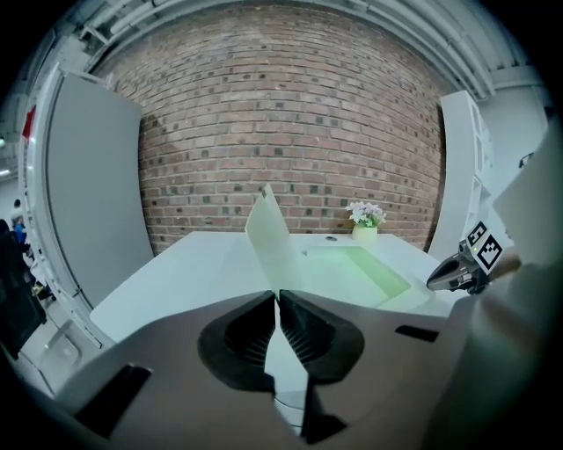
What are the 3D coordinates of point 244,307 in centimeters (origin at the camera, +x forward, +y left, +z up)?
(7.7, 2.3, -5.4)

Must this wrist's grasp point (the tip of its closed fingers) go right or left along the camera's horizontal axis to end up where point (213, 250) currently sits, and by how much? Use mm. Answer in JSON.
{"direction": "left", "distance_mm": 265}

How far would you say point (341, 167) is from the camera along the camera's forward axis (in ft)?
2.02

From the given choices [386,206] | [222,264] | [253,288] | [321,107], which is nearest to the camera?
[253,288]

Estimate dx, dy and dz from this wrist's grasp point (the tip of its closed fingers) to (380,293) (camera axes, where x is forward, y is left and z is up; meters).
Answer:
(0.165, -0.257, -0.127)

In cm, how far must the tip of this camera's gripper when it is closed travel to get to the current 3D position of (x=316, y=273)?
29.4

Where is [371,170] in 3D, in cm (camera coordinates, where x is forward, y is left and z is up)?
(62.4, -51.7, 30.9)

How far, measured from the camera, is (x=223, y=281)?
0.33 metres

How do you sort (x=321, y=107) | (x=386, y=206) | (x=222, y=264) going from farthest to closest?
1. (x=386, y=206)
2. (x=321, y=107)
3. (x=222, y=264)

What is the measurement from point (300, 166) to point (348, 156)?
0.881ft

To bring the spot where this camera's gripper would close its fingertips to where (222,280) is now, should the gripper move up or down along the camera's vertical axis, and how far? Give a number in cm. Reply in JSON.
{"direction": "down", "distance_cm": 10.0}

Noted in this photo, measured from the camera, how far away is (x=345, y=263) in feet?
1.38

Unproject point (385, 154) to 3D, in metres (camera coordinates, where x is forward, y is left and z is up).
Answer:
(0.596, -0.621, 0.414)

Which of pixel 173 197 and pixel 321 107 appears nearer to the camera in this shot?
pixel 321 107

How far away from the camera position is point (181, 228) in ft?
2.21

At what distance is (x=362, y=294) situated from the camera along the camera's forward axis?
0.28 metres

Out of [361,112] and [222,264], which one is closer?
[222,264]

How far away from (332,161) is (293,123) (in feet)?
0.88

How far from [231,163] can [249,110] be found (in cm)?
27.7

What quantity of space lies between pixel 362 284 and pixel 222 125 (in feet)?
2.81

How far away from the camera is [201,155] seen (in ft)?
1.85

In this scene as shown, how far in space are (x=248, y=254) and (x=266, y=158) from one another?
0.45m

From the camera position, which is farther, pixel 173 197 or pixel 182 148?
pixel 173 197

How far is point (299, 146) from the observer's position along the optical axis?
22.83 inches

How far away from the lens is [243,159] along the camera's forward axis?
1.926 feet

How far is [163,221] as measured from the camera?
65.3cm

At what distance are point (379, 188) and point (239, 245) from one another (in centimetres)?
82.1
